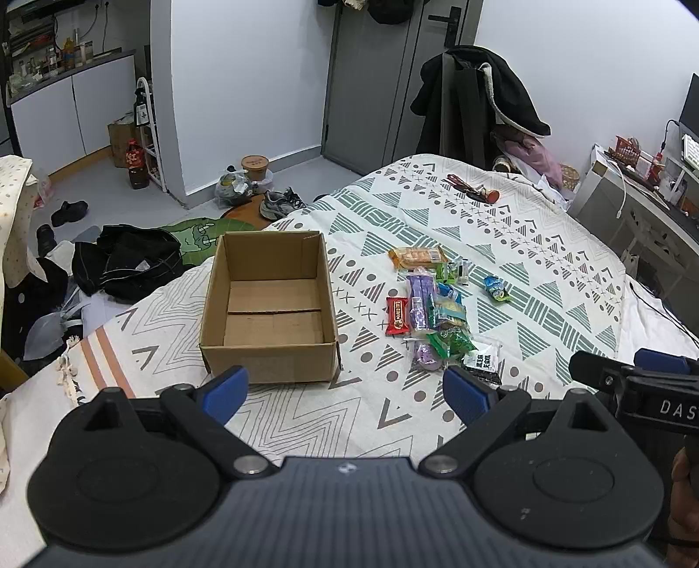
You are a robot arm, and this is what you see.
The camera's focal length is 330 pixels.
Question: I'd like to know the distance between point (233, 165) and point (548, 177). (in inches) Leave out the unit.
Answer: 55

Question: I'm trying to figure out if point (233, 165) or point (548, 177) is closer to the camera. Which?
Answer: point (548, 177)

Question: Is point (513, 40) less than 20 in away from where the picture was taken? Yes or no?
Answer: No.

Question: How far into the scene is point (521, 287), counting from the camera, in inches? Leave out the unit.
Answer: 22

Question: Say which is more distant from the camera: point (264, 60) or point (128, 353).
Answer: point (264, 60)

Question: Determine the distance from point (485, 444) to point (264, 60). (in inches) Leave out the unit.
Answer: 64

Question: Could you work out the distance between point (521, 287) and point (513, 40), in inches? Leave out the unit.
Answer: 43

